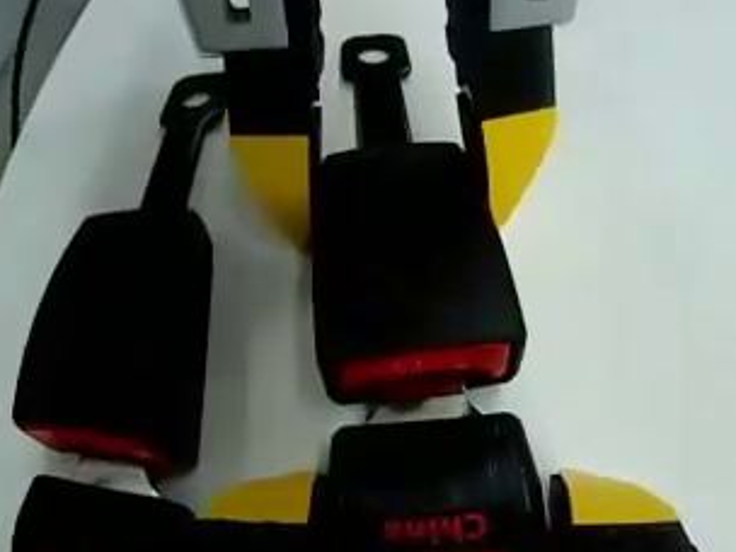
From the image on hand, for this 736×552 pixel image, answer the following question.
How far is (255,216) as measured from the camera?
169mm

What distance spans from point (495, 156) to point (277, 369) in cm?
8.7

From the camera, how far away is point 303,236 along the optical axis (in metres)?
0.145

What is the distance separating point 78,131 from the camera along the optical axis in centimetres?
20.1

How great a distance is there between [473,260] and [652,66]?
155 millimetres

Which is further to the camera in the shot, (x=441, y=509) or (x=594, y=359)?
(x=594, y=359)

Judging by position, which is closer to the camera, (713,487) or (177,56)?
(713,487)

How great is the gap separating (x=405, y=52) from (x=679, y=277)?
0.436 feet

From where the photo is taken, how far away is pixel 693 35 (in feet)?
0.676

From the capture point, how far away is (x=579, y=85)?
191 millimetres

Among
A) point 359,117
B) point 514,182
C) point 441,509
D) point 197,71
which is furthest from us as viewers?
point 197,71

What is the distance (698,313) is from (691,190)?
0.051 m

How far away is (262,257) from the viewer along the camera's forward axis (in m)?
0.164

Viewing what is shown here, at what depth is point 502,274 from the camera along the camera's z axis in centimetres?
12.4

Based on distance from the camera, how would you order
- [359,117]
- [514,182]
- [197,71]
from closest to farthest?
[514,182] < [359,117] < [197,71]

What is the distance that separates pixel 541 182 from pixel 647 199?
1.62 inches

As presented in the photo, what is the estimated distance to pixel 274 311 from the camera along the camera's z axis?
0.157 meters

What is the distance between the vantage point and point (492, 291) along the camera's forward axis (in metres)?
0.121

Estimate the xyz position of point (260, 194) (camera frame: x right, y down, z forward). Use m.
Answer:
(-0.029, -0.021, 0.134)

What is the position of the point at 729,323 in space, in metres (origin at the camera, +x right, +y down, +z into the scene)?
(0.123, 0.017, 0.144)

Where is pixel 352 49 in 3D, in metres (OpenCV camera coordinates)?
(-0.008, -0.089, 0.190)

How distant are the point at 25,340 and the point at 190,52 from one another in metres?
0.148

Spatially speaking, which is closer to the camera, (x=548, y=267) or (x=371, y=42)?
(x=548, y=267)
